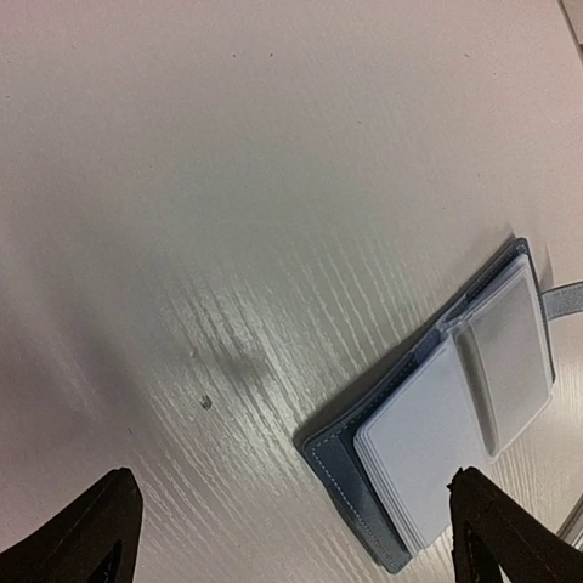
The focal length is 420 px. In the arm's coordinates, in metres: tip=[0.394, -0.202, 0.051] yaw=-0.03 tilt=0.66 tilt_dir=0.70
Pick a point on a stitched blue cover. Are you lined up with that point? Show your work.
Stitched blue cover: pixel (324, 446)
Where the gripper would land if lowered vertically: (226, 439)
Gap right in the picture ~ 0.034 m
Gap up in the picture ~ -0.007 m
Picture right, in the arm's axes = (cos(yaw), sin(yaw)) = (cos(-0.03), sin(-0.03)) = (1.000, -0.030)
Picture up, in the arm's axes = (-sin(yaw), cos(yaw)) = (0.030, 1.000)
Move = gap right * picture right + gap up * picture up = 0.034 * (1.000, -0.030) + (-0.007) * (0.030, 1.000) = (0.034, -0.008) m
Target = tip + move = (0.394, -0.202) + (0.034, -0.008) = (0.428, -0.210) m
Length of the move = sqrt(0.034**2 + (-0.008)**2) = 0.035 m
Lined up (within 0.02 m)? 0.035 >= 0.02, so no
